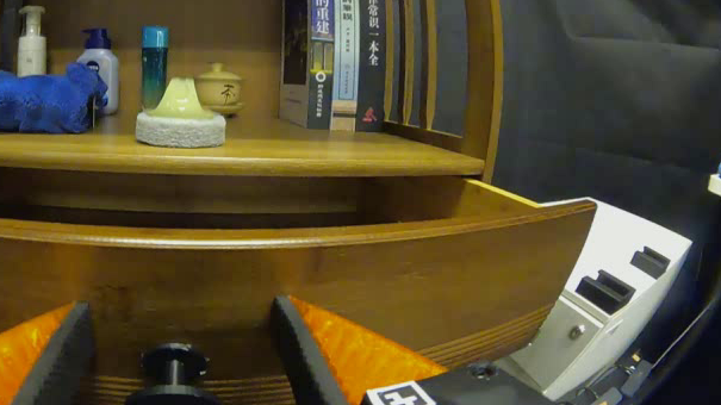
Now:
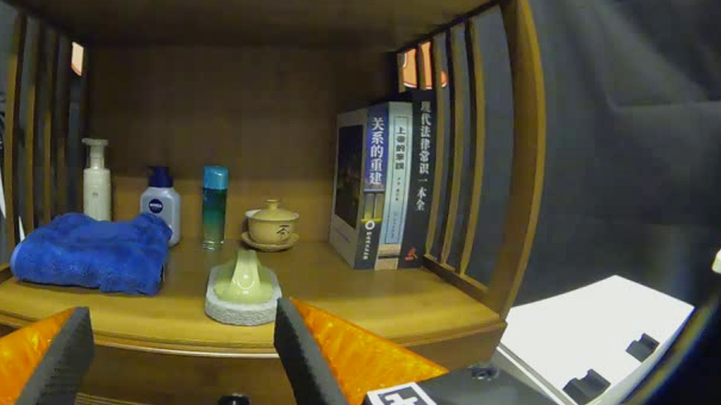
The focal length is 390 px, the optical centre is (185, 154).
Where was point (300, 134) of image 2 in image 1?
[244, 6]
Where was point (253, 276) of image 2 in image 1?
[190, 96]
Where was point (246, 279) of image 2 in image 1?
[181, 97]
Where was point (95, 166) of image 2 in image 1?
[31, 32]
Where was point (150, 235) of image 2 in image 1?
[80, 73]
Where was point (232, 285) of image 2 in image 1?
[166, 103]
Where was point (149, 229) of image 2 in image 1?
[79, 70]
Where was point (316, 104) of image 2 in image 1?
out of view
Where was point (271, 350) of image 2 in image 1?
[214, 164]
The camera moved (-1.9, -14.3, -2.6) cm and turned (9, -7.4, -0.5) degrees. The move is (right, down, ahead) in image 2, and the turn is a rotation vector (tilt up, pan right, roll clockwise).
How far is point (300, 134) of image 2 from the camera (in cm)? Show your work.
Match in image 1: (244, 6)
Lens distortion: too large to triangulate
Depth by eye ≈ 64.2 cm
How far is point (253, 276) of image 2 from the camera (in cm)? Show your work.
Match in image 1: (190, 96)
Lens distortion: too large to triangulate
Depth by eye ≈ 35.2 cm
